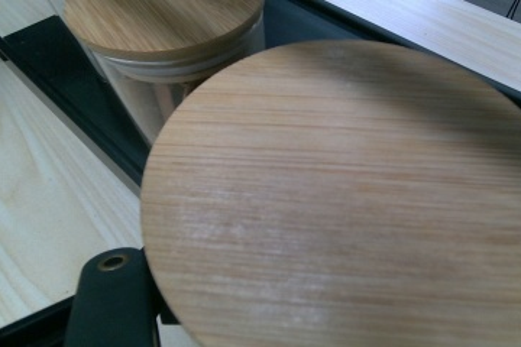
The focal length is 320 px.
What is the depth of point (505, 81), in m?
0.234
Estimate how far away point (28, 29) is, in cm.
23.7
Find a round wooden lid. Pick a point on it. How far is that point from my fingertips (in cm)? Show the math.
Where the fingertips would meet: pixel (329, 191), depth ≈ 11.2 cm
Round wooden lid: pixel (151, 31), depth ≈ 9.9 cm
Ahead = object depth - fingertip depth = 9.9 - 11.2 = -1.3 cm
Right of the fingertips ≈ -5.7 cm
Down from the fingertips ≈ -5.2 cm
Distance = sqrt(ahead^2 + right^2 + down^2) = sqrt((-1.3)^2 + (-5.7)^2 + (-5.2)^2) = 7.8 cm
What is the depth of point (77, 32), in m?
0.098
